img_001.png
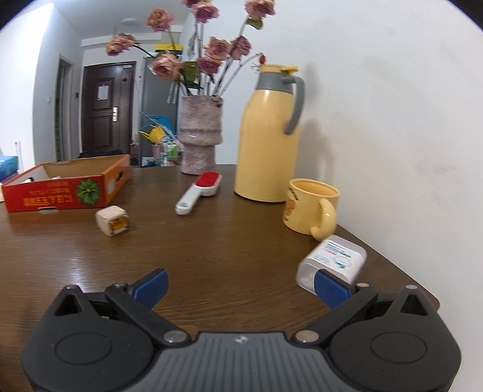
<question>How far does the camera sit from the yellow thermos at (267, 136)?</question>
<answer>approximately 45.4 centimetres</answer>
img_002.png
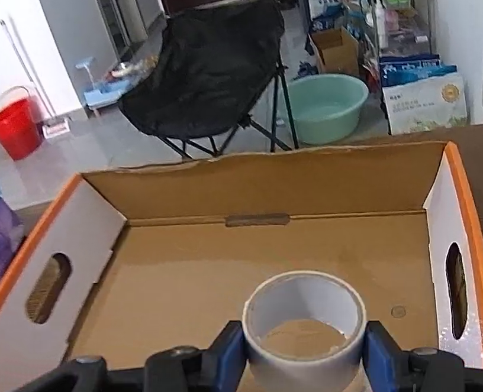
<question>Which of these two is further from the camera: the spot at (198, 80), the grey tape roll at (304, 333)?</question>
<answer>the spot at (198, 80)</answer>
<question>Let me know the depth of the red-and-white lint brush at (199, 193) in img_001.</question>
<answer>approximately 48.6 centimetres</answer>
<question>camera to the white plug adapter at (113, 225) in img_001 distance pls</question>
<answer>approximately 32.0 centimetres</answer>
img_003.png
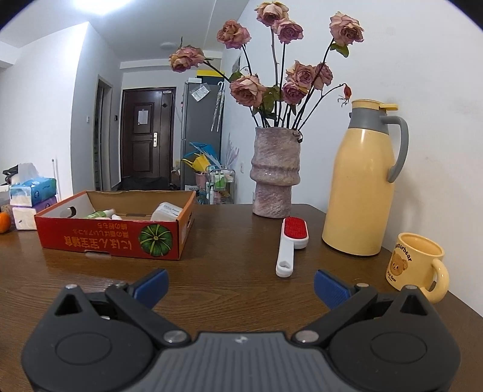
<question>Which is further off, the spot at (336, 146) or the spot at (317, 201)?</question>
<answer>the spot at (317, 201)</answer>
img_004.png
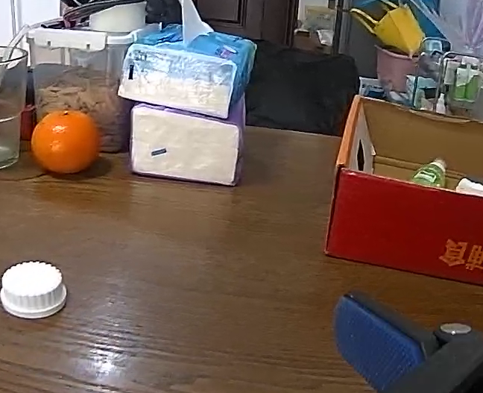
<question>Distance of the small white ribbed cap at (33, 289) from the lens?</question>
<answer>approximately 31.9 centimetres</answer>
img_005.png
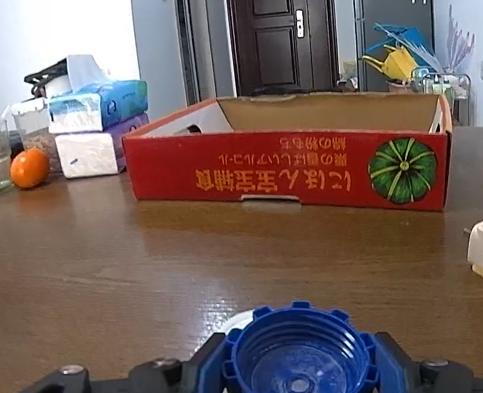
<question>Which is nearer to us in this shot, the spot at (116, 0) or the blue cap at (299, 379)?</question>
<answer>the blue cap at (299, 379)</answer>
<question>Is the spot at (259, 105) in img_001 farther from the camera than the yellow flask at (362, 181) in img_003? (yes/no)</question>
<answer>yes</answer>
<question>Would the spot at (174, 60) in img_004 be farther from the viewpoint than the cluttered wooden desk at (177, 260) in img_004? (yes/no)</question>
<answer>yes</answer>
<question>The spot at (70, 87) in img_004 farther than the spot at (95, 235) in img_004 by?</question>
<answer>approximately 12.7 centimetres</answer>
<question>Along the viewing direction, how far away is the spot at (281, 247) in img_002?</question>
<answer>approximately 36.5 centimetres</answer>
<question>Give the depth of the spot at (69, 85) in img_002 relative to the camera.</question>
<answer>approximately 264.2 centimetres</answer>
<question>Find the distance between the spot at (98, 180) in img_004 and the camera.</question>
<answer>approximately 50.5 centimetres</answer>
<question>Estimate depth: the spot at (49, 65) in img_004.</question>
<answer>approximately 53.5 centimetres</answer>
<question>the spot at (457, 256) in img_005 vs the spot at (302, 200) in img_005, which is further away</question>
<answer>the spot at (302, 200) in img_005</answer>
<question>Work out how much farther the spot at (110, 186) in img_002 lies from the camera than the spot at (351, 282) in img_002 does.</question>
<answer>approximately 9.4 centimetres</answer>
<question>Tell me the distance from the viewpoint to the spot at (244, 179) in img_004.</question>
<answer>approximately 54.4 centimetres</answer>
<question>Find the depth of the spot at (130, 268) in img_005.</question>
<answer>approximately 34.0 centimetres</answer>
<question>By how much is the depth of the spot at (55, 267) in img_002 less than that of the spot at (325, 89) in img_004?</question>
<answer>142.4 centimetres</answer>
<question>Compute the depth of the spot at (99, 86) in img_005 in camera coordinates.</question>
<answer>approximately 61.1 centimetres</answer>
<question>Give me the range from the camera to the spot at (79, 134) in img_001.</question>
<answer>approximately 360.1 centimetres</answer>
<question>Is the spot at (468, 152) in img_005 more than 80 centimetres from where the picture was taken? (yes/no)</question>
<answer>no</answer>
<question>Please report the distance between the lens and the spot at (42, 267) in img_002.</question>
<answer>approximately 34.1 centimetres</answer>
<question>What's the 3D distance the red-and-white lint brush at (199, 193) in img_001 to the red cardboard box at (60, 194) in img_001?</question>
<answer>approximately 32.3 centimetres</answer>
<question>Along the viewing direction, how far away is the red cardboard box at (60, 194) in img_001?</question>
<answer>approximately 36.8 centimetres</answer>
